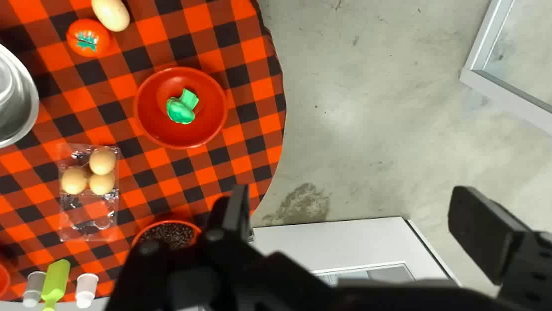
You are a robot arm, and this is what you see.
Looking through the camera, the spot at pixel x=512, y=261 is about 0.10 m away.
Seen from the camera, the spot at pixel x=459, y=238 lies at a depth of 0.15 m.
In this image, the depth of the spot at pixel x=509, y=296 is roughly 0.08 m.
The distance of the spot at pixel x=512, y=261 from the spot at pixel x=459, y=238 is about 0.06 m.
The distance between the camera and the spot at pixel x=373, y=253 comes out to 1.61 m.
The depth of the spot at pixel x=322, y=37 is 1.24 m.
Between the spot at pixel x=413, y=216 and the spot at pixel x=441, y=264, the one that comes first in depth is the spot at pixel x=441, y=264.
